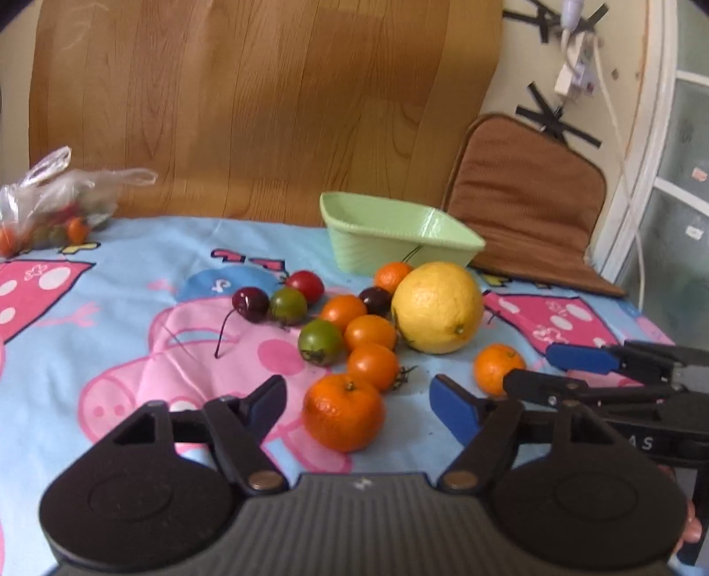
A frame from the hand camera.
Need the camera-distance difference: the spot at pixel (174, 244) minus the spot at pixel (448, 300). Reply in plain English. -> Relative to the camera, the spot at pixel (174, 244) is deeper than the spot at pixel (448, 300) by 10.6 cm.
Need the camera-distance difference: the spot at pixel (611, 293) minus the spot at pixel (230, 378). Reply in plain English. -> Relative to the camera, the spot at pixel (611, 293) is deeper than the spot at pixel (230, 378) by 26.0 cm.
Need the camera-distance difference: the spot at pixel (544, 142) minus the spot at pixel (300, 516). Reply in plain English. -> Relative to the camera, the spot at pixel (544, 142) is deeper than the spot at pixel (300, 516) by 41.0 cm.
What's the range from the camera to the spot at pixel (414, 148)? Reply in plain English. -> The image puts the spot at pixel (414, 148) at a depth of 45.8 cm.
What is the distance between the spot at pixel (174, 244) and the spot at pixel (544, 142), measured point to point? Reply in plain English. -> The direct distance between the spot at pixel (174, 244) and the spot at pixel (544, 142) works out to 58.1 cm.
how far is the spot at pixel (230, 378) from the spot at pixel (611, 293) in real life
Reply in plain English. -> The distance of the spot at pixel (611, 293) from the spot at pixel (230, 378) is about 56.7 cm.
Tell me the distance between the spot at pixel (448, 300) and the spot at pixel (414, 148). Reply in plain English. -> The segment joining the spot at pixel (448, 300) and the spot at pixel (414, 148) has a length of 34.4 cm.
